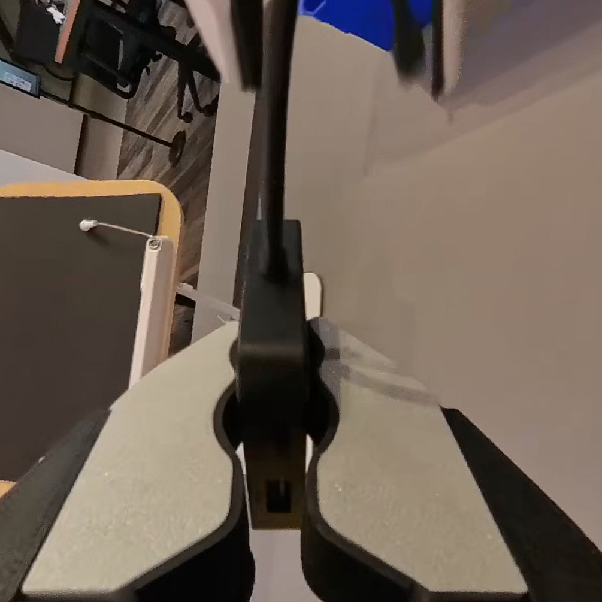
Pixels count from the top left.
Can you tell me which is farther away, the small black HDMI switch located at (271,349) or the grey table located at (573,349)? grey table
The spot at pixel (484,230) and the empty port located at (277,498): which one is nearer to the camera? empty port located at (277,498)
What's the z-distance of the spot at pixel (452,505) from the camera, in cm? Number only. 7.2
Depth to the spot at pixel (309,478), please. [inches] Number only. 3.0
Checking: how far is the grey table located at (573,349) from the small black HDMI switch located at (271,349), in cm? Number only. 27.1
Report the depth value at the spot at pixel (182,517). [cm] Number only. 6.7
